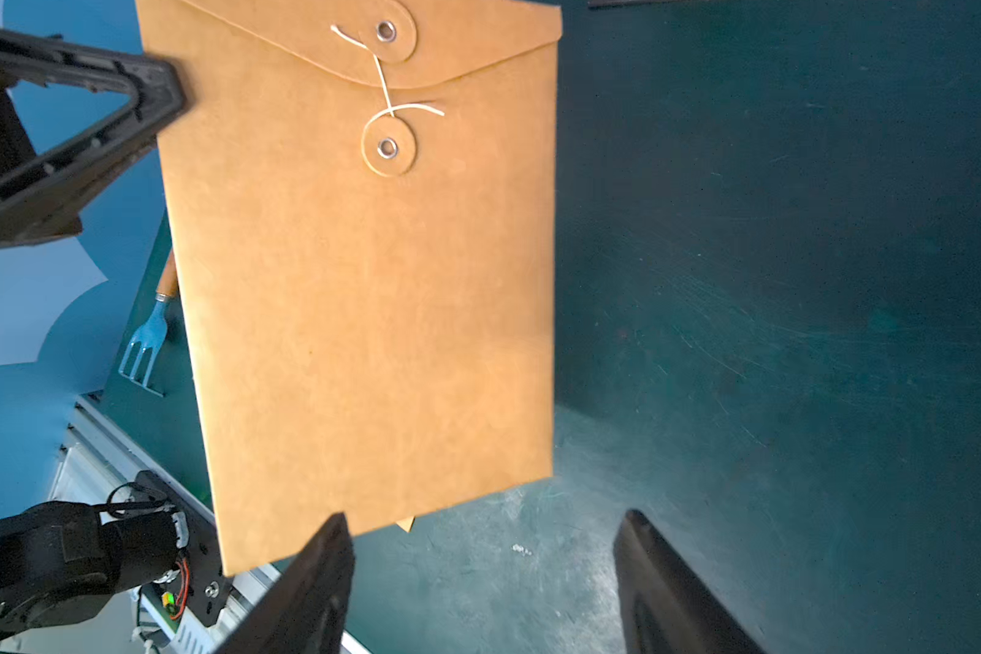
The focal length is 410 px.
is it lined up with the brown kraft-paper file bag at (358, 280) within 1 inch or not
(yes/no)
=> no
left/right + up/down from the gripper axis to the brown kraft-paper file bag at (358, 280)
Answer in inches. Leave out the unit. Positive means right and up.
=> (-1.9, 0.8)
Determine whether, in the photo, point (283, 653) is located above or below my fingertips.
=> below
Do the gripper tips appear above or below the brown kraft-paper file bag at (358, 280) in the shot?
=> below
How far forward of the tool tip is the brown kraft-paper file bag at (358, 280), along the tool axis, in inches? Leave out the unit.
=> 3.6
